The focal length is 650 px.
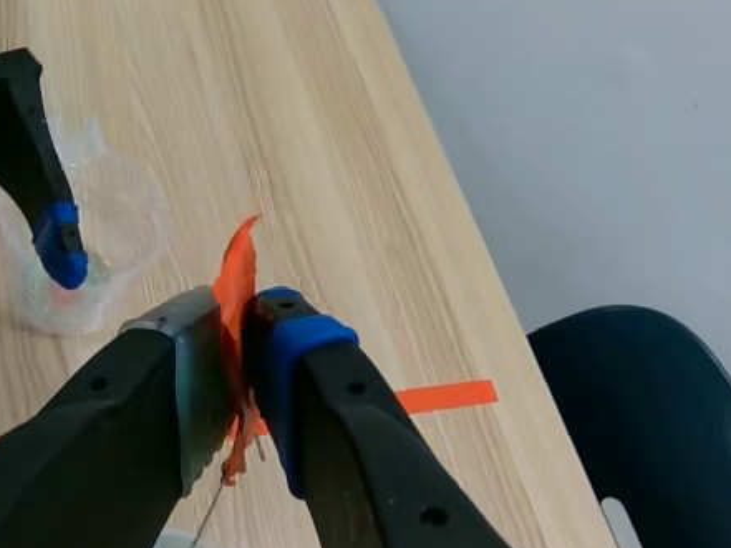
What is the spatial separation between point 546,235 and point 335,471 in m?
1.058

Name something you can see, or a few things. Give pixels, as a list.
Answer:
- orange clip (242,290)

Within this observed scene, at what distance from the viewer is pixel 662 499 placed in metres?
0.559

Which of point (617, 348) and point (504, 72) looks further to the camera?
point (504, 72)

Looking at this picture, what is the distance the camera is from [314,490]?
0.097m

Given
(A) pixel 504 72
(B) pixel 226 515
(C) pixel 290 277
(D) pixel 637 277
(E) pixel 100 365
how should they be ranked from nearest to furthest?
(E) pixel 100 365 < (B) pixel 226 515 < (C) pixel 290 277 < (A) pixel 504 72 < (D) pixel 637 277

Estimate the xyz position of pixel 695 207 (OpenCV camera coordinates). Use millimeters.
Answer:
(475, -95, 978)

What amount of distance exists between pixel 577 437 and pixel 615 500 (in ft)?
0.202

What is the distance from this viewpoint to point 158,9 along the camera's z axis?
0.580 meters

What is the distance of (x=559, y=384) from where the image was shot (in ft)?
2.037

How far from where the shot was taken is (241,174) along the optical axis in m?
0.523

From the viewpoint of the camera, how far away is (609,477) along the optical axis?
58.9cm

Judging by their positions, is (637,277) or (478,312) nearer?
(478,312)

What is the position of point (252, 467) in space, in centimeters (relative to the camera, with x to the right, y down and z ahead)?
(-7.1, 12.3, 40.1)

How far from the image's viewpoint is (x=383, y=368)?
49.1cm

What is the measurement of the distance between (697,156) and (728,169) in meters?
0.045

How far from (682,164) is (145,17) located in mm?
738

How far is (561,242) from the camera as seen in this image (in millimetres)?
1097
